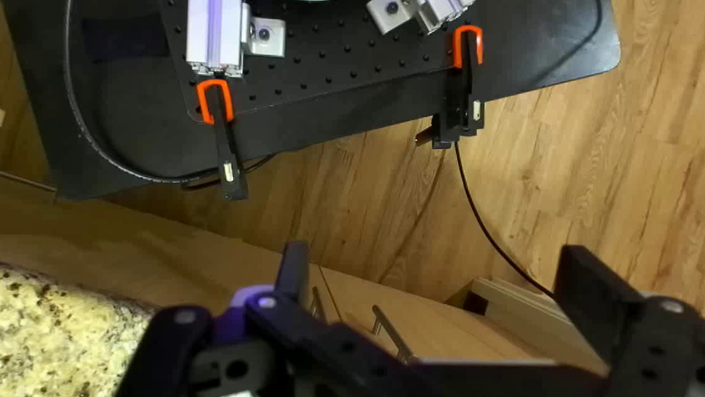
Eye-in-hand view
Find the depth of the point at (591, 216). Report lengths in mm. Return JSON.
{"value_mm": 1334}
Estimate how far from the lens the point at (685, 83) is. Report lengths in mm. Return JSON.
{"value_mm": 1360}
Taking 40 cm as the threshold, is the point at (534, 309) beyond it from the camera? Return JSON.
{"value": true}
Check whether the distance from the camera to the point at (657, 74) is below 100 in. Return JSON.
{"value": true}
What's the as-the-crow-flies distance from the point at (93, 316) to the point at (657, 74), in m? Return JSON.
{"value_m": 1.545}
